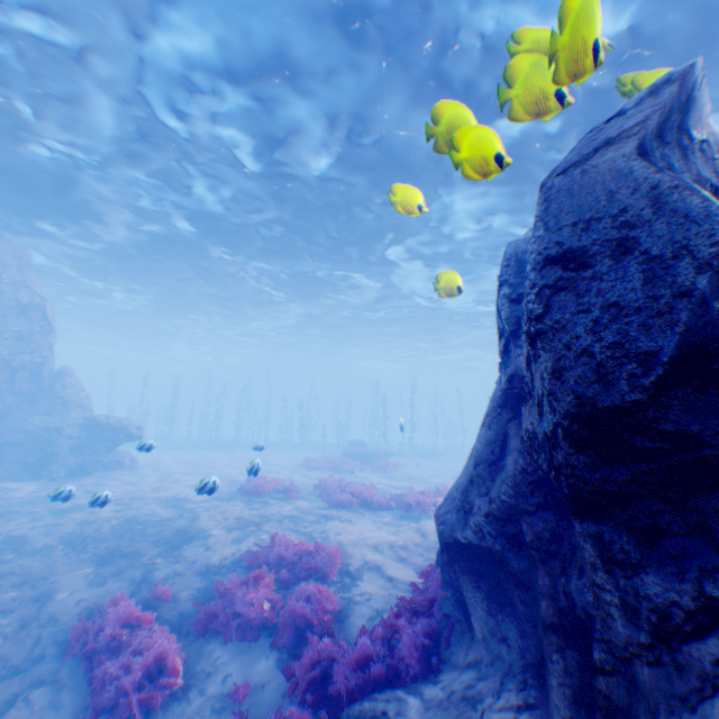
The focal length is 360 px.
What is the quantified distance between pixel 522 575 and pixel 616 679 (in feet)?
6.05

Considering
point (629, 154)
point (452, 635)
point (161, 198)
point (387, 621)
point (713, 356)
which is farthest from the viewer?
point (161, 198)

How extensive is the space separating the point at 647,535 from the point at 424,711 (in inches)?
139

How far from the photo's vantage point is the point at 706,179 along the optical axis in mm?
3035

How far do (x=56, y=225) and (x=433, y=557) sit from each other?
76.4ft

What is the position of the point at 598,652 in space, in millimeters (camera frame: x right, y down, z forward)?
(1563, 1916, 2354)

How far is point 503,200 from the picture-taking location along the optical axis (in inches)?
598

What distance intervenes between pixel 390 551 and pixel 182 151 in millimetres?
14921

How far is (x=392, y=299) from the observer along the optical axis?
28.1 metres

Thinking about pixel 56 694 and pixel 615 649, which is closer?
pixel 615 649

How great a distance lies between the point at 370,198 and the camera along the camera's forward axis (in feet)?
50.4

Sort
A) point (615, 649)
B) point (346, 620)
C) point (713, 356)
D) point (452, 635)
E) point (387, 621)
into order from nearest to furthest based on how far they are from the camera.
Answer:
1. point (713, 356)
2. point (615, 649)
3. point (452, 635)
4. point (387, 621)
5. point (346, 620)

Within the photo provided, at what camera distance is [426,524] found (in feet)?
39.5

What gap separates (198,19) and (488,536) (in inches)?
490

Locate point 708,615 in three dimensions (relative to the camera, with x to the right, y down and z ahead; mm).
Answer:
(2020, 1480, 2082)

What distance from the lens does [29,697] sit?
582 centimetres

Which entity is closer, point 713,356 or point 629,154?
point 713,356

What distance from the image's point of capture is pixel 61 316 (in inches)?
1458

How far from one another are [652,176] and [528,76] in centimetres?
155

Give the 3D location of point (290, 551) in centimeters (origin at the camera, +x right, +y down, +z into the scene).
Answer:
(-172, 477, 895)

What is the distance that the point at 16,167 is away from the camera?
14266mm

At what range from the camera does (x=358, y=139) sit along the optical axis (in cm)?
1218

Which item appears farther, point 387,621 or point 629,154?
point 387,621
